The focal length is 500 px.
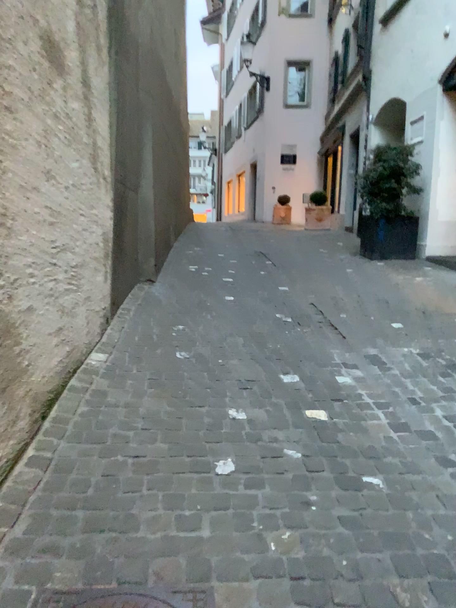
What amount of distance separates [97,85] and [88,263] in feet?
3.99

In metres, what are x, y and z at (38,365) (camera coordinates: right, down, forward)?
(-0.82, 0.30, 2.14)

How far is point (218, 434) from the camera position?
2.29m

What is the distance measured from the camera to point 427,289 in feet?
16.4

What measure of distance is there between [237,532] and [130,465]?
1.81ft

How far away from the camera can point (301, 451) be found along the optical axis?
2.19 meters

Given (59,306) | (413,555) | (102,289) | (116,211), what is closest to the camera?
(413,555)

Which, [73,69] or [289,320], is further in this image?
[289,320]

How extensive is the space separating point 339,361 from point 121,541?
1.99 m

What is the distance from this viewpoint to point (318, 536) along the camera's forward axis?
66.2 inches

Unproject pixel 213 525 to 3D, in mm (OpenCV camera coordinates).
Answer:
(-46, 786, 1716)

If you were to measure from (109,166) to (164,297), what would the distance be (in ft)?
4.46

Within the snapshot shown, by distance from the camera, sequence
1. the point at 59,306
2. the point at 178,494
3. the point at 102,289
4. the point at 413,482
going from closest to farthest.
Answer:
the point at 178,494 → the point at 413,482 → the point at 59,306 → the point at 102,289

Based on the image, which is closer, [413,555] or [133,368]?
[413,555]

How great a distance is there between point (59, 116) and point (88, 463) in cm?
169

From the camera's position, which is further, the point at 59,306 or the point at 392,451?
the point at 59,306

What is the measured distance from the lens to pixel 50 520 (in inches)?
66.7

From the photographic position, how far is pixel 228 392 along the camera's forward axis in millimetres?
2713

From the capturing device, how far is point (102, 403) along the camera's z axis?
2486 mm

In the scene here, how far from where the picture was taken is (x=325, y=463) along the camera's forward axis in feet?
6.93

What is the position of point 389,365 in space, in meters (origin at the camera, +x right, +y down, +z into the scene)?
(1.04, 0.44, 3.19)

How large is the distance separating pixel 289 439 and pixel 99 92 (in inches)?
101

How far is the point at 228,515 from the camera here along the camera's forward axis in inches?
69.5
